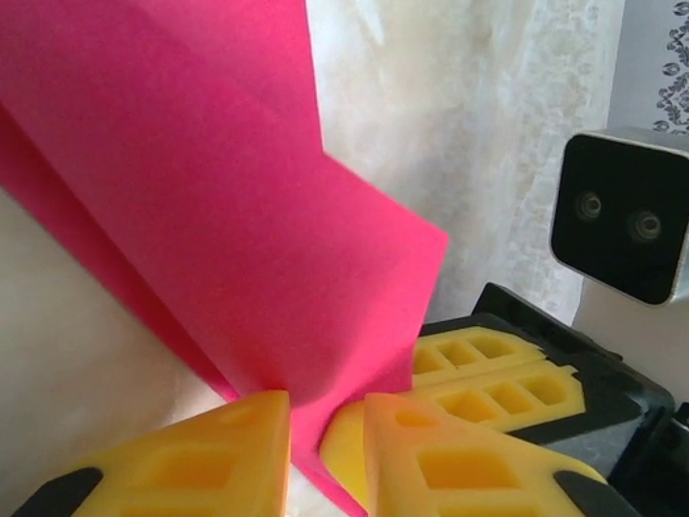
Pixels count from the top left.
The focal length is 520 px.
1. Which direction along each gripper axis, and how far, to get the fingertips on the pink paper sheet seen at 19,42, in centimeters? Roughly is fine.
5 centimeters to the left, 6 centimeters up and 1 centimeter forward.
